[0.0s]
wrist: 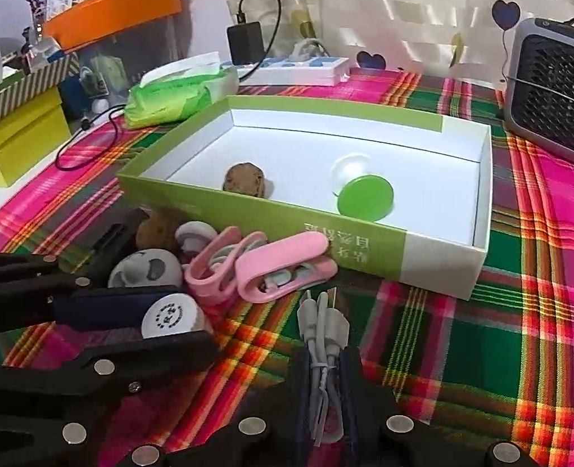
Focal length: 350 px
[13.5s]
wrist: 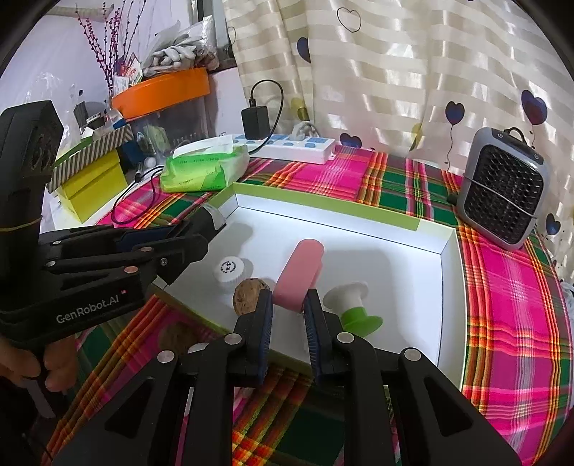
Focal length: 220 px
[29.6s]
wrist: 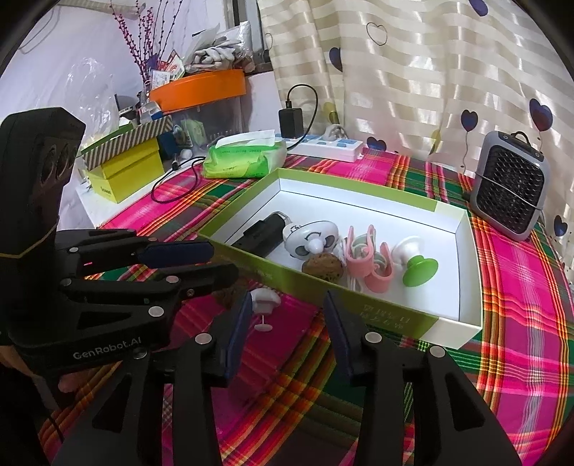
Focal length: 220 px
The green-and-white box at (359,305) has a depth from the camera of 14 cm.
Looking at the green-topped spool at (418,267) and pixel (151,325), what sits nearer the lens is pixel (151,325).
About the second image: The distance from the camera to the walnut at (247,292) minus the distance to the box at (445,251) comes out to -3 cm.
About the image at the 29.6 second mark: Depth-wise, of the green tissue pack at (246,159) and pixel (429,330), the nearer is pixel (429,330).
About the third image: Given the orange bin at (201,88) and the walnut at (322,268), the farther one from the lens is the orange bin.
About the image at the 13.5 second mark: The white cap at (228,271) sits 17 cm from the camera.
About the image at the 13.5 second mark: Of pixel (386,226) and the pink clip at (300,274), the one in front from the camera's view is the pink clip at (300,274).
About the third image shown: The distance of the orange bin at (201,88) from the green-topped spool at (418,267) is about 53 cm.
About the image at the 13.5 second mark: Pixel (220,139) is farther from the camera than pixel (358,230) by 8 cm.
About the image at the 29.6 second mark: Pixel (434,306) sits 15 cm from the camera.
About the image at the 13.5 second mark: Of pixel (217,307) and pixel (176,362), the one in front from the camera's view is pixel (176,362).
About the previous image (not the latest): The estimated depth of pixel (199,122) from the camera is 49 cm.
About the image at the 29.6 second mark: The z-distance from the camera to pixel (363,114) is 39 cm.
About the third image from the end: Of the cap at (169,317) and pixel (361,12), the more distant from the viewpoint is pixel (361,12).
